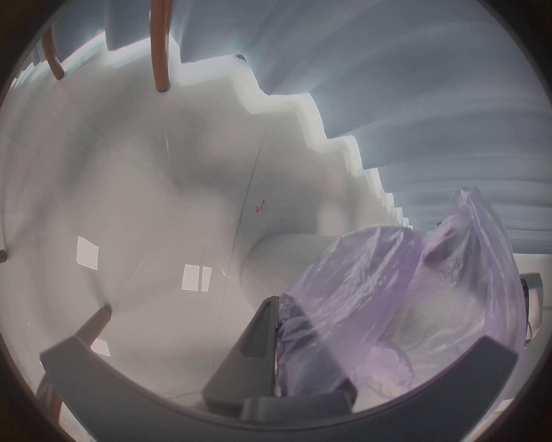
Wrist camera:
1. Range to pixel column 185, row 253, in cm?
Around 22.6 centimeters
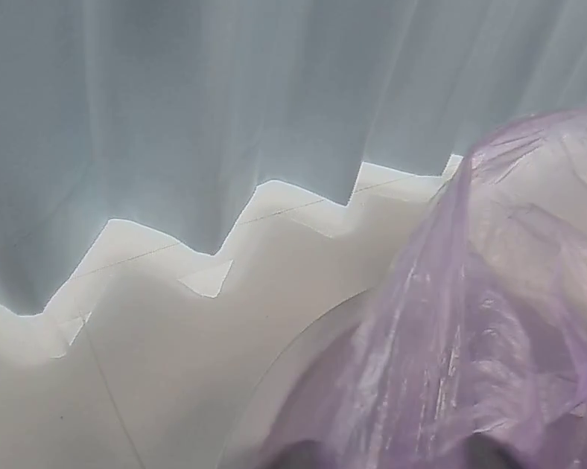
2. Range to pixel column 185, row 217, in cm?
Around 42.4 centimeters
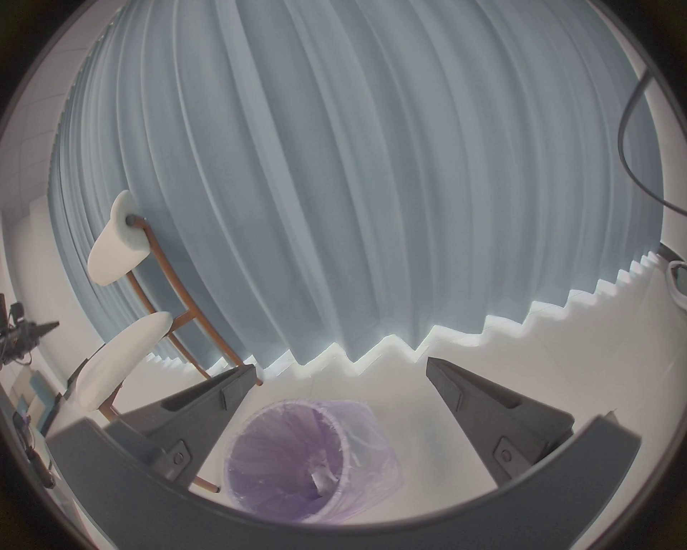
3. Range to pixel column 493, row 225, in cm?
Around 37.4 centimeters
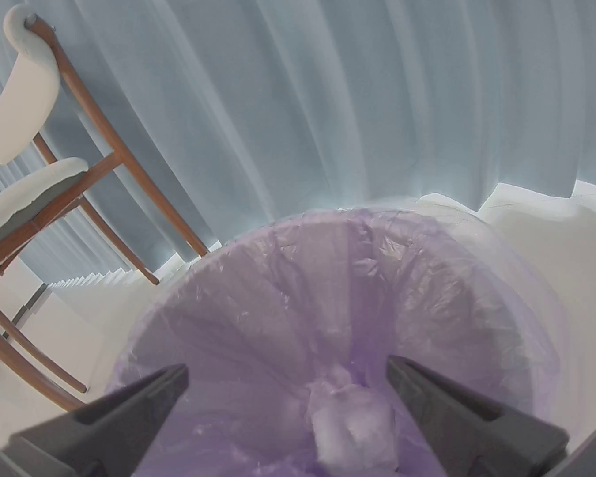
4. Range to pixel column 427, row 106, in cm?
Around 36.2 centimeters
